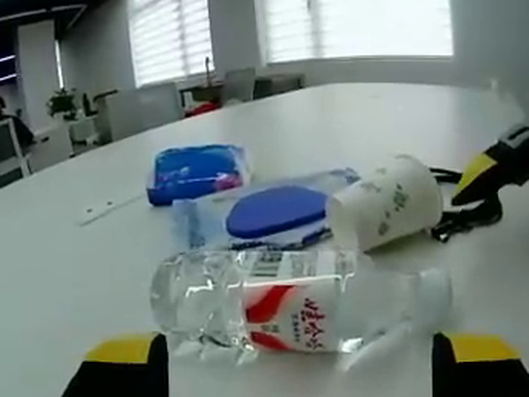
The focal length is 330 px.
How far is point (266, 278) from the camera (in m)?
0.166
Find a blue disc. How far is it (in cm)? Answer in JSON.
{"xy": [275, 210], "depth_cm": 33.1}
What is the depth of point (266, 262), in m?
0.177
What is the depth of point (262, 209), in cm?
33.5
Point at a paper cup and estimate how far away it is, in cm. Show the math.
Position in the image: (397, 203)
Edge pixels: (372, 174), (396, 238)
Apparent size = sqrt((396 - 372)**2 + (238 - 174)**2) = 68 px
Physical size ~ 5.7 cm
Depth = focal length * physical size / apparent size = 330 * 5.7 / 68 = 27.7 cm
